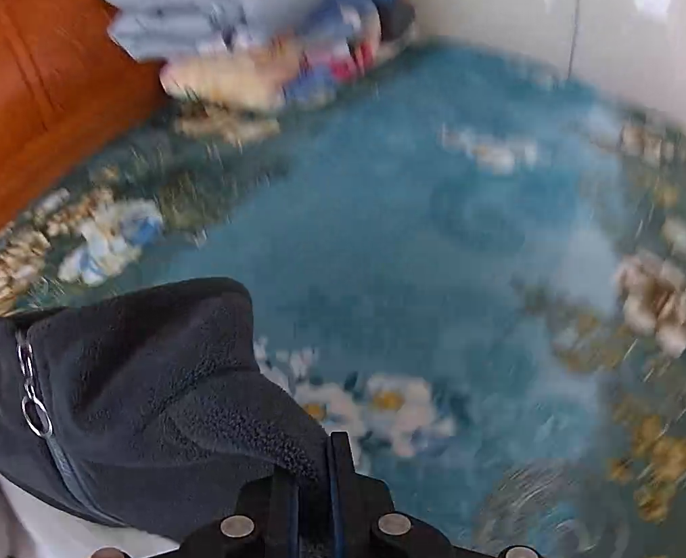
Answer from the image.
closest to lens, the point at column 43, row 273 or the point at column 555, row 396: the point at column 555, row 396
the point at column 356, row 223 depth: 0.576 m
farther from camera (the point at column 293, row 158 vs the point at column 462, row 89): the point at column 462, row 89
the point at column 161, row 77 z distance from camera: 0.915 m
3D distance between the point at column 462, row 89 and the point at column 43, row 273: 0.957 m
